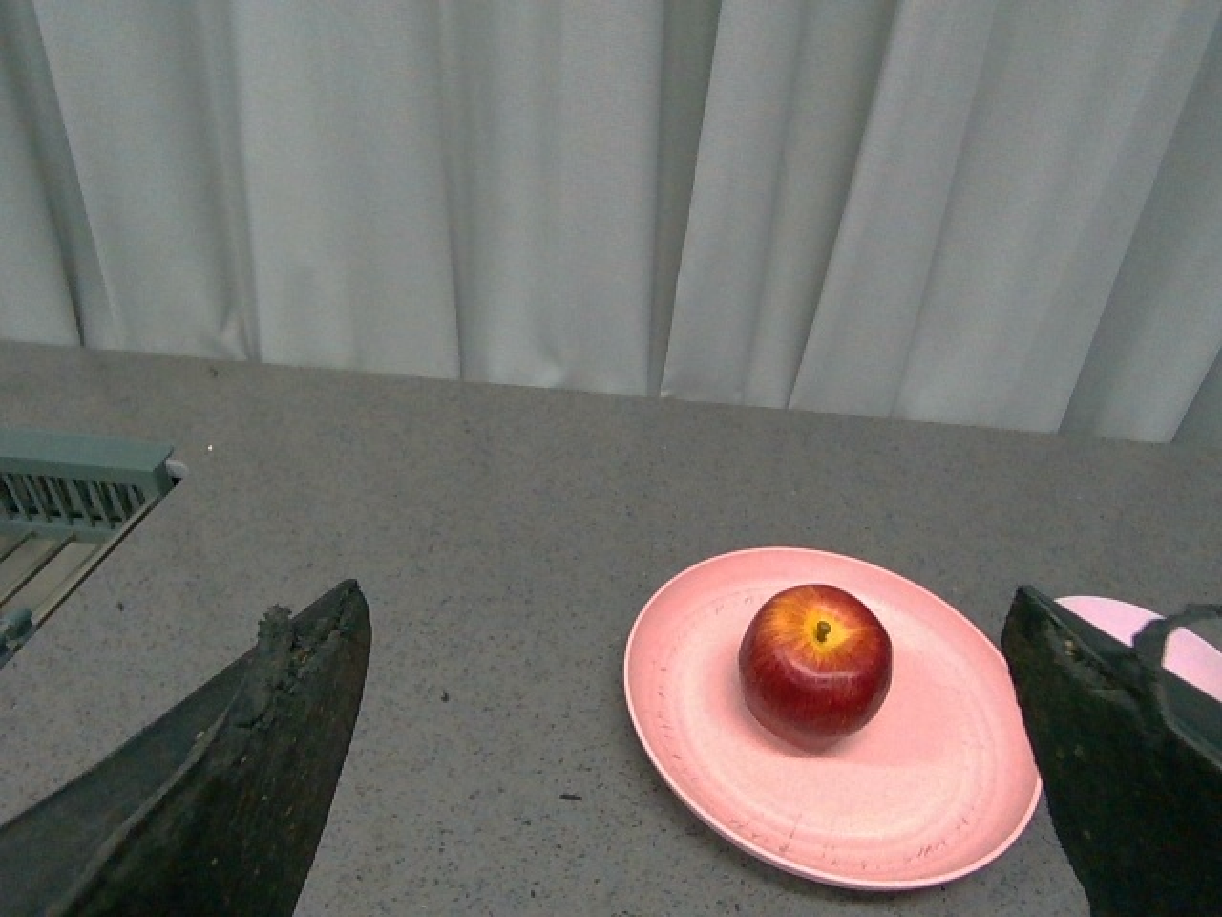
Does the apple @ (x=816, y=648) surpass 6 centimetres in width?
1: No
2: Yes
2
